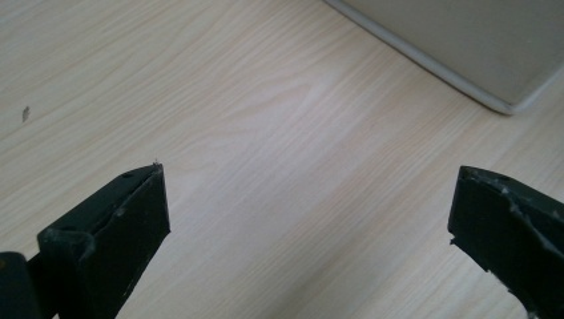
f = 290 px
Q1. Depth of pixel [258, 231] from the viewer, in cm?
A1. 18.4

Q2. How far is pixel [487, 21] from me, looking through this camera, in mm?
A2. 169

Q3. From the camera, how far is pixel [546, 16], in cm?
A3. 14.7

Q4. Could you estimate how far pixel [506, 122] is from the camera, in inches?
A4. 7.9

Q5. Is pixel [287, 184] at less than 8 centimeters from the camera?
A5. No.

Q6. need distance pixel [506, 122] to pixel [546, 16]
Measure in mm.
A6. 76

